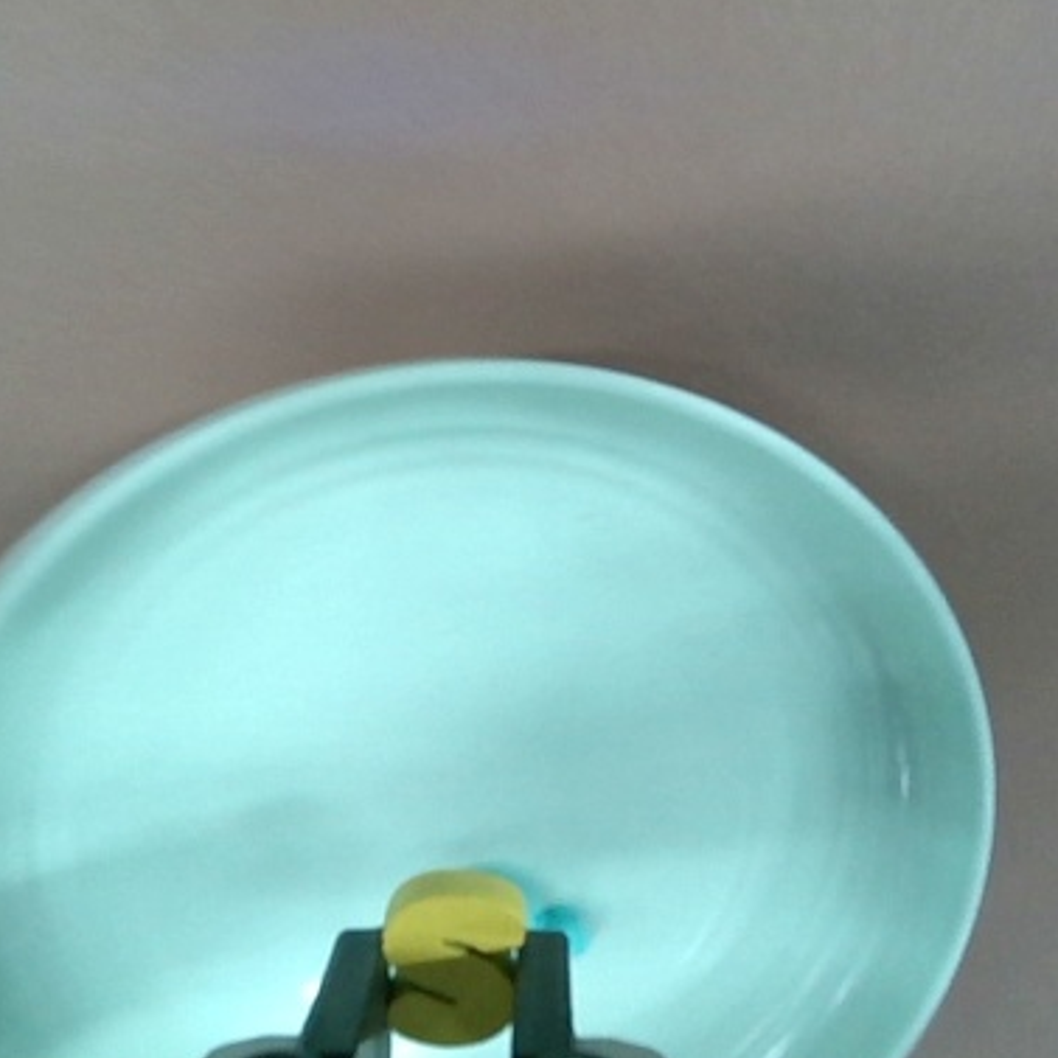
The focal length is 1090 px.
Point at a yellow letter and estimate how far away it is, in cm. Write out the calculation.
Location: (456, 947)
Edges: (456, 871), (456, 1045)
Apparent span = 1045 - 871 = 174 px
Actual span ≈ 2.4 cm
Depth = focal length × actual span / apparent span = 1090 × 2.4 / 174 = 15.0 cm
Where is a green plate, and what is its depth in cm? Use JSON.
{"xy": [467, 630], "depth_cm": 19.8}
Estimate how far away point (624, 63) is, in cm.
17.3
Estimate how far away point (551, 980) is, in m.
0.142
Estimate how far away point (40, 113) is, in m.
0.165
